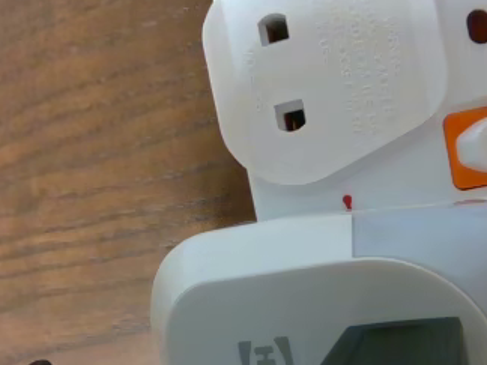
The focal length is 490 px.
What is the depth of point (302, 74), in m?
0.099
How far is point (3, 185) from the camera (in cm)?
15.6
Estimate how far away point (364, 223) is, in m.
0.076
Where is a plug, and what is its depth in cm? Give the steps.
Position in the image: (325, 35)
Edges: (212, 84), (443, 41)
Size in pixels = √((443 − 212)² + (84 − 41)²) = 235 px
True size ≈ 4.6 cm
Depth = focal length × true size ÷ size in pixels = 490 × 4.6 ÷ 235 = 9.6 cm
